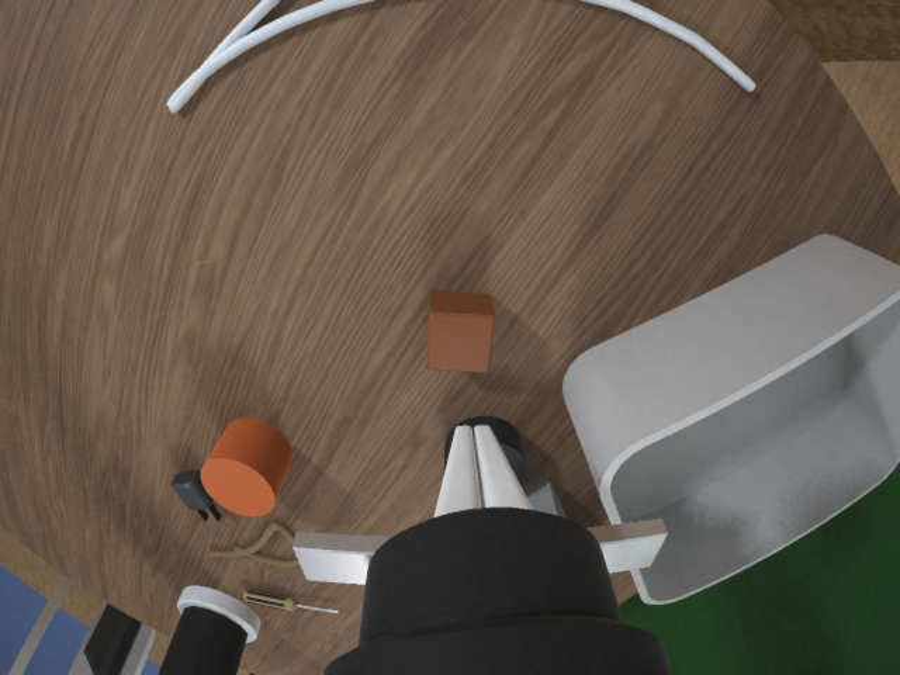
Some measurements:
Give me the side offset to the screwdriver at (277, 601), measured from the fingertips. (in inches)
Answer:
left by 6
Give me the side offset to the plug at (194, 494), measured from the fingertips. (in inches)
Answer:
left by 7
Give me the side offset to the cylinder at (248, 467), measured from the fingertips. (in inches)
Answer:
left by 5
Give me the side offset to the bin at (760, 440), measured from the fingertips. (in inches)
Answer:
right by 8
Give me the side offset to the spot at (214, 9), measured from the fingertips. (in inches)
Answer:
left by 5
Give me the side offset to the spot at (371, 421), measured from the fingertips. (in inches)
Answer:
left by 2
